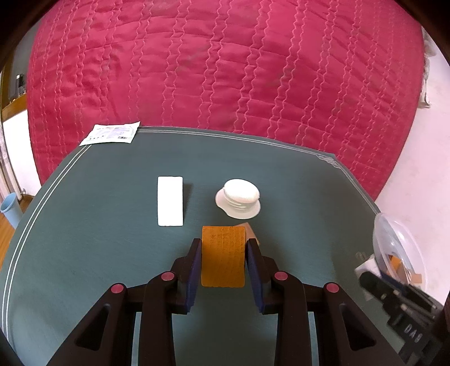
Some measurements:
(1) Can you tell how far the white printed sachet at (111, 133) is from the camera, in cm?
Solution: 34.1
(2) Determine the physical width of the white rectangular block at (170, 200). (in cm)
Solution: 3.2
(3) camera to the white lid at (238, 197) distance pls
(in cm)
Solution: 23.0
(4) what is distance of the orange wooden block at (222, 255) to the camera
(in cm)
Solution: 11.2
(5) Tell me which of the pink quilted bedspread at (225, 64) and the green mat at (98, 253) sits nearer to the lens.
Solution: green mat
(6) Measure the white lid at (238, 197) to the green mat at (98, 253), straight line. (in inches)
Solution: 7.5
